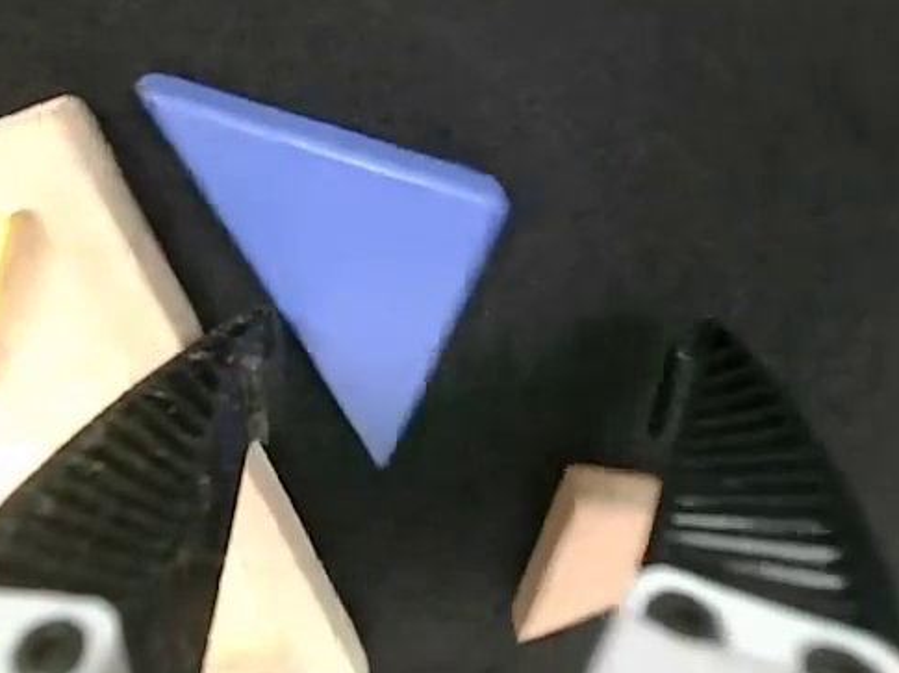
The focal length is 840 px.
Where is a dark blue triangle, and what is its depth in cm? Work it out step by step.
Position in the image: (347, 236)
Edges: (257, 275), (437, 158)
Span in pixels = √((437 - 257)² + (275 - 158)²) = 215 px
Real span ≈ 3.1 cm
Distance from the camera = focal length · real span / span in pixels = 840 · 3.1 / 215 = 12.1 cm
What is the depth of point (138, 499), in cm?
9.0
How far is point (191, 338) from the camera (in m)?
0.128
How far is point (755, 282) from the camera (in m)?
0.129
